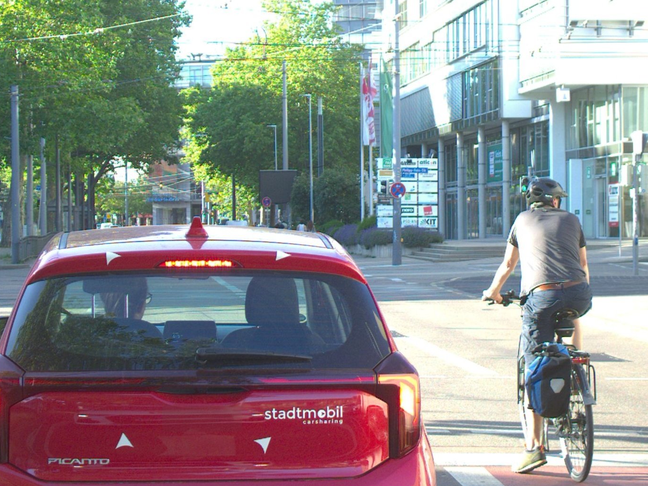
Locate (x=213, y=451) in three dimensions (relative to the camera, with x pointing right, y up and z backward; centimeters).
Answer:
(-35, -65, -509)

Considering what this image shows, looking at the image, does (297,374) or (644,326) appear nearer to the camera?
(297,374)

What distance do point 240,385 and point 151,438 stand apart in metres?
0.32

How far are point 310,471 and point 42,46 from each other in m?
57.7

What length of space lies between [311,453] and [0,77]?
6117cm

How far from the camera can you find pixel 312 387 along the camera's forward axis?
5.12 meters

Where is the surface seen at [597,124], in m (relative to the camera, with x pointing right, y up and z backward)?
(12.61, 5.44, -75.25)

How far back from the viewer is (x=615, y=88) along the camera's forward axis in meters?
73.6

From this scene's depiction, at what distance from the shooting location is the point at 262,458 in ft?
16.7

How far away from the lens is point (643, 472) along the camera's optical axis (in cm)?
1013

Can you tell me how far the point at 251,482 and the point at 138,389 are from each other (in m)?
0.47

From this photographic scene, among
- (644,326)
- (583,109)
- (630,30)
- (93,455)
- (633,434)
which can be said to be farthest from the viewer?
(583,109)

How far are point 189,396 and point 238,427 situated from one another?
0.60ft

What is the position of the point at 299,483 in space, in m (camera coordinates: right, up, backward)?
(-0.08, -0.75, -5.12)

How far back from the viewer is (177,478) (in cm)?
510

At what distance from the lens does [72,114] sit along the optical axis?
210ft

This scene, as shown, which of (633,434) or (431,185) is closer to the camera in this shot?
(633,434)

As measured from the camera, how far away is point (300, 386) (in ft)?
16.8

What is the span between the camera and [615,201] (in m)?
71.2

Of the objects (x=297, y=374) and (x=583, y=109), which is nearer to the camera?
(x=297, y=374)

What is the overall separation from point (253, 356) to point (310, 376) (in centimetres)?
20

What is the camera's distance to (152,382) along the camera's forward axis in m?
5.10

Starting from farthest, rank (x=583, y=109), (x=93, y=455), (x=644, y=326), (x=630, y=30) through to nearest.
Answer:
(x=583, y=109)
(x=630, y=30)
(x=644, y=326)
(x=93, y=455)
